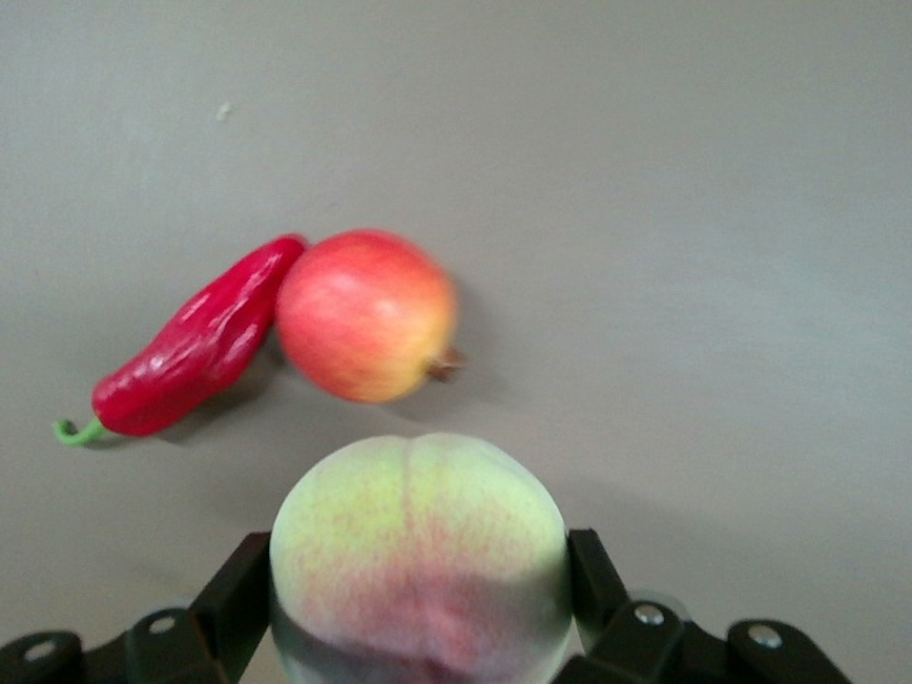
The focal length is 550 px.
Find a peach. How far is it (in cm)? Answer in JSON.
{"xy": [419, 559], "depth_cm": 12.1}
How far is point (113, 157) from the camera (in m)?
0.30
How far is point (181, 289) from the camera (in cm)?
29.5
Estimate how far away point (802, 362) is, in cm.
27.2
